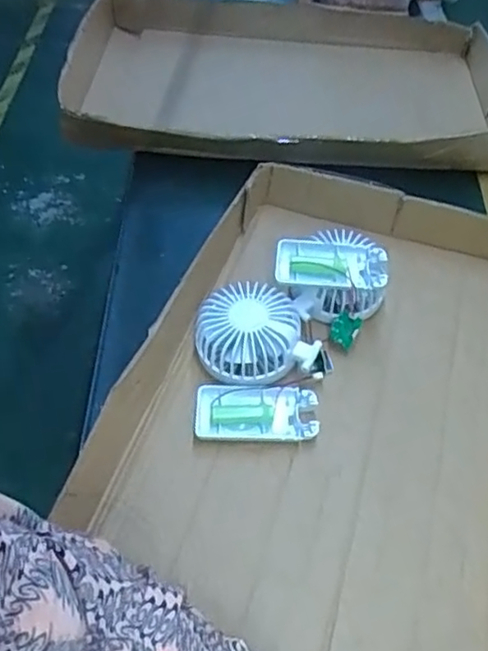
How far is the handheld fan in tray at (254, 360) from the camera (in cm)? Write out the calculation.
Edge pixels: (263, 282), (263, 441)
Actual size: about 13.1 cm
Size in pixels = 441 - 282 = 159 px
Focal length: about 640 px
Depth = focal length * actual size / size in pixels = 640 * 13.1 / 159 = 52.7 cm
